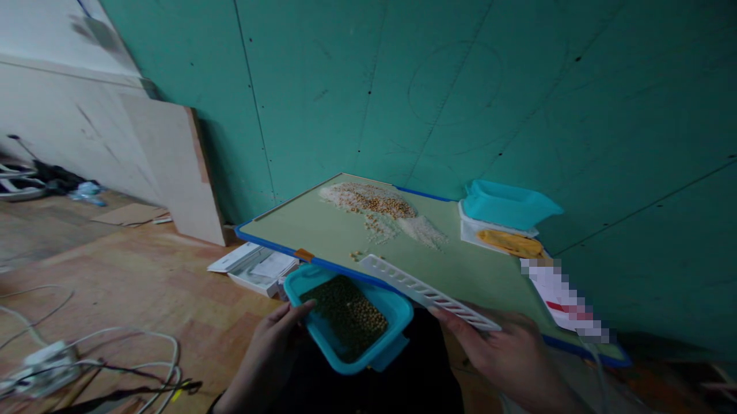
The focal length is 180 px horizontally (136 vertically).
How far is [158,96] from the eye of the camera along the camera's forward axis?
27.52 inches

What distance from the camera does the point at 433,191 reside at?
0.62 metres

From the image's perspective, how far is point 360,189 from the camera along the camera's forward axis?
54.9cm

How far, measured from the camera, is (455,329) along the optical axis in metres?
0.19

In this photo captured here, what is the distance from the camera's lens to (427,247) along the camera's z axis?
1.254 ft

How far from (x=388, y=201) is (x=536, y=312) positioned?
1.281 ft

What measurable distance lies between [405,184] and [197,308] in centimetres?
120.5

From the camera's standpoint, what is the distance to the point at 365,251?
0.35m

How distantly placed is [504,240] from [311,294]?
18.36 inches

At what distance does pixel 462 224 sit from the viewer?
0.48 m

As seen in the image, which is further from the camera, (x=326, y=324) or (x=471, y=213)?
(x=471, y=213)

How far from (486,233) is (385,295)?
0.31 m

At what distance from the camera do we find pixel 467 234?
1.466ft

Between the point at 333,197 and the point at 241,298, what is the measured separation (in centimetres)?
96.2

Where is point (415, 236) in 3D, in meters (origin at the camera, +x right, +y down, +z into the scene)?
(0.103, 0.093, 0.406)

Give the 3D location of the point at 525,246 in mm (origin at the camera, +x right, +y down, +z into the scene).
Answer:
(377, 131, 434)

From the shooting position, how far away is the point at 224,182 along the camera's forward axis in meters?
1.01

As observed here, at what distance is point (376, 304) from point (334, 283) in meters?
0.10

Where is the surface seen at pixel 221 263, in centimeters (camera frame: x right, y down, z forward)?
(-80.8, 42.1, 98.1)
